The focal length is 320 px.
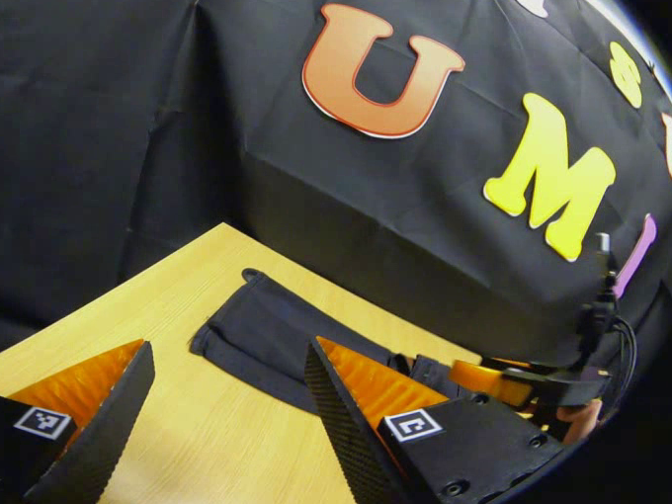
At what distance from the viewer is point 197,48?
0.50 m

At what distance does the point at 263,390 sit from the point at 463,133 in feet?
2.01

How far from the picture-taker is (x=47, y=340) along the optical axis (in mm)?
218

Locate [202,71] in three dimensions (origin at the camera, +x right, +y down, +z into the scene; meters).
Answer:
(-0.259, -0.440, 0.527)

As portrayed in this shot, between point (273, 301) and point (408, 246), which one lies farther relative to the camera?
point (408, 246)

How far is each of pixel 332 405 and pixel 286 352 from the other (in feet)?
1.10

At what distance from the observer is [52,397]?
6.5 centimetres

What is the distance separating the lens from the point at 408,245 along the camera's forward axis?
0.64 meters

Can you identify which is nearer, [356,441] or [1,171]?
[356,441]

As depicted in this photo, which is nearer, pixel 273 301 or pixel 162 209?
pixel 273 301

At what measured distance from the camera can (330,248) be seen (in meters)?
0.67

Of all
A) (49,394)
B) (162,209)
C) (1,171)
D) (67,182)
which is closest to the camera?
(49,394)

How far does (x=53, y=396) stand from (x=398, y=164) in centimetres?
62.8

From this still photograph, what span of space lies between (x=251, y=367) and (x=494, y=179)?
59.0cm

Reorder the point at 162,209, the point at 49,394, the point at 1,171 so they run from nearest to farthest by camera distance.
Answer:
the point at 49,394
the point at 1,171
the point at 162,209

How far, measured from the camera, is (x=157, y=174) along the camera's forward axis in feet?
2.05

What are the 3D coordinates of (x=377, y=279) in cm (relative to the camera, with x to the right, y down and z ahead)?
(9.2, 6.7, 68.8)

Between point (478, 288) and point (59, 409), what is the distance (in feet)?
2.44

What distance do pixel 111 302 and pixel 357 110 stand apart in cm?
57.1

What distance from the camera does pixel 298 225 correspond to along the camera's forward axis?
655mm

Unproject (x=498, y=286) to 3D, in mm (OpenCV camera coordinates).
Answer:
(389, 96, 671)

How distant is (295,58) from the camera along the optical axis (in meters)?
0.54

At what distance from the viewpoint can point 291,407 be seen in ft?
1.13
